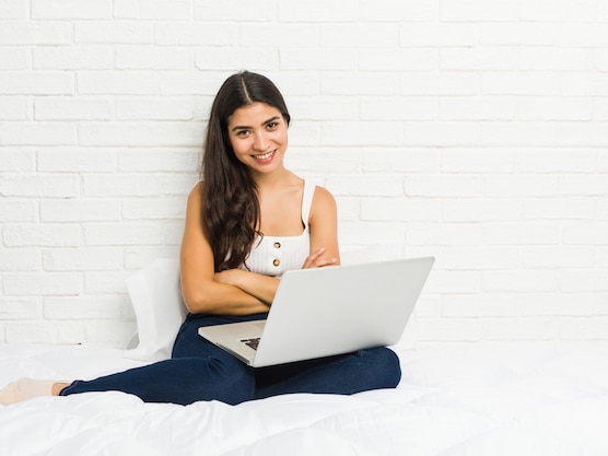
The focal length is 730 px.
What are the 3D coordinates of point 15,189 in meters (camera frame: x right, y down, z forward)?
(-0.95, -0.13, 2.41)

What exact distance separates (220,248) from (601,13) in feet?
4.86

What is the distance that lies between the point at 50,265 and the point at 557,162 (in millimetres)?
1738

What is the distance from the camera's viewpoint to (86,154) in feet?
7.87

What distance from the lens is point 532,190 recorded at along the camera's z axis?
2.45 metres

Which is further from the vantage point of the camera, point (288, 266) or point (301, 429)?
point (288, 266)

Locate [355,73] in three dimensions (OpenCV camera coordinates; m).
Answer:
(0.17, -0.51, 2.39)

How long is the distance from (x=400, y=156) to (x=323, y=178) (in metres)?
0.27

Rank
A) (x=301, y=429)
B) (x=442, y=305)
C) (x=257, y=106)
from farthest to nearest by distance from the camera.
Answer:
(x=442, y=305) > (x=257, y=106) > (x=301, y=429)

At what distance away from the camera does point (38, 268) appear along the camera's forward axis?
2.44m

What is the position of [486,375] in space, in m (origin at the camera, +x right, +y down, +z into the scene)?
(0.47, 0.38, 1.86)

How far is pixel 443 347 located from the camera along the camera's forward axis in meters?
2.50

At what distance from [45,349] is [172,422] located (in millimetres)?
922

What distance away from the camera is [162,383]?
5.39 ft

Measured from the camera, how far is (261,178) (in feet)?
7.46

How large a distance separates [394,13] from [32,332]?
1.61 meters

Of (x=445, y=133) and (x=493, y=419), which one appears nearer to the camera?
(x=493, y=419)

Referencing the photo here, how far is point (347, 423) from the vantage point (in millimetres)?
1363

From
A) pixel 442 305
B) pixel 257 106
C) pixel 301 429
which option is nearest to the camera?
pixel 301 429

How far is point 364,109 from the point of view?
2.40 metres

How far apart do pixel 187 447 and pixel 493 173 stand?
154 cm

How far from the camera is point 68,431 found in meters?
1.33

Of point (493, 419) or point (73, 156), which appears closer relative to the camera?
point (493, 419)
